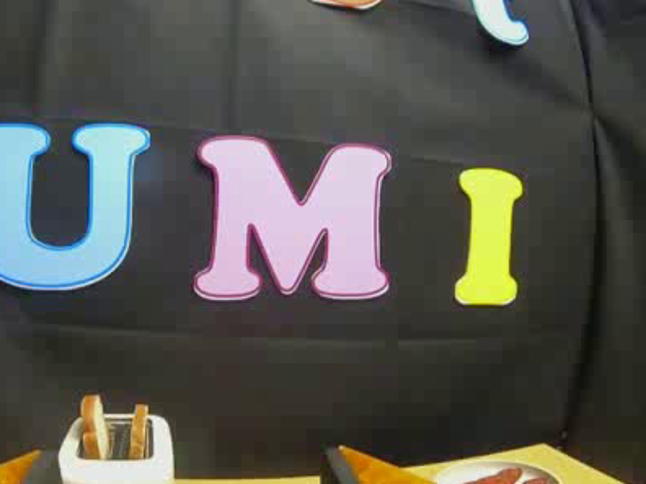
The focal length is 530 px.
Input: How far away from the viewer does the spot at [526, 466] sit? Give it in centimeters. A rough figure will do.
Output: 75 centimeters, roughly.
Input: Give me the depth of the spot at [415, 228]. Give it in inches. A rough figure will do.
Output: I'd say 39 inches.
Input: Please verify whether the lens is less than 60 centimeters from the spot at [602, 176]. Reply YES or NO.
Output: NO
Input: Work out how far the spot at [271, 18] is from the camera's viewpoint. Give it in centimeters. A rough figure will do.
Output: Estimated at 92 centimeters.
